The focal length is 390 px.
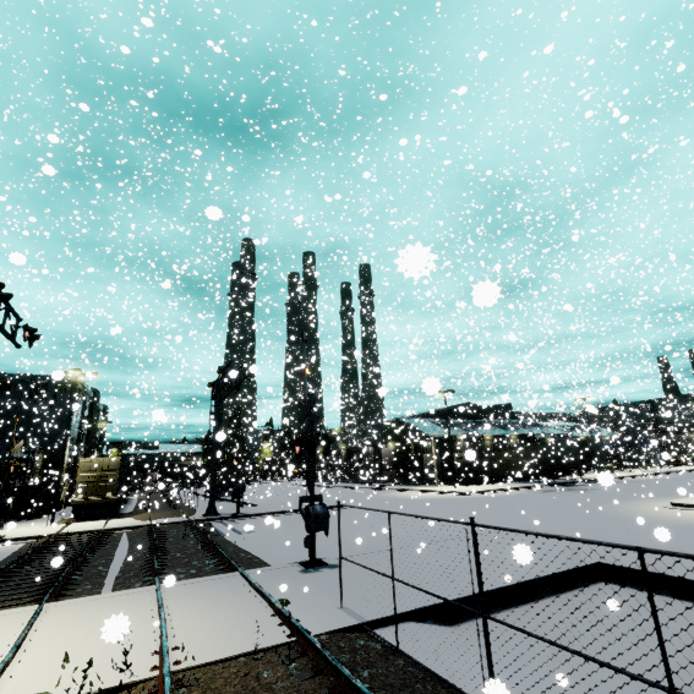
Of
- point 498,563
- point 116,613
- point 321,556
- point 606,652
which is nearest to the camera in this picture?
point 606,652

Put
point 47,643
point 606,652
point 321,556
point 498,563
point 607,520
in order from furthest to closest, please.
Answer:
1. point 607,520
2. point 321,556
3. point 498,563
4. point 47,643
5. point 606,652

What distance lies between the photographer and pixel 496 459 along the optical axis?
148 ft

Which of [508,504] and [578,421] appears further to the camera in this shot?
[578,421]

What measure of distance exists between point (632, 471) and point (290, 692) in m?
62.4

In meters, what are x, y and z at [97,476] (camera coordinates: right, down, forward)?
(-17.66, 9.26, 28.55)

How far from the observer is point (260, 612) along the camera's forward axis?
318 inches

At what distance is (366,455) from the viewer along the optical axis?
56129 mm

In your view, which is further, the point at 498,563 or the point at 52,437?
the point at 52,437

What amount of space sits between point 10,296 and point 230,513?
64.7 ft

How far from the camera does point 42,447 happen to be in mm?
47275

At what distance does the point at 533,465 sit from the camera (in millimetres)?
40569

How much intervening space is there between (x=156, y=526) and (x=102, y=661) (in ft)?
61.5

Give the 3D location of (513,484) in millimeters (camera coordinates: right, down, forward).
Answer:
(17604, 14468, 40685)

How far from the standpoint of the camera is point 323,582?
9.91 meters

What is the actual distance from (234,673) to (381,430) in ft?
159

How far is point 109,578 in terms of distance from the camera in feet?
41.5

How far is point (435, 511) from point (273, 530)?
33.8 ft

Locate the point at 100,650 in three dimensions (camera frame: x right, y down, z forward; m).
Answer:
(-4.13, 5.13, 6.79)

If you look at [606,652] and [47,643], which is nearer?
[606,652]

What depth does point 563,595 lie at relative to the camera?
932cm

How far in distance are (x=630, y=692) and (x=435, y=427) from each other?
1681 inches

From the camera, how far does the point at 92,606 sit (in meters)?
9.12
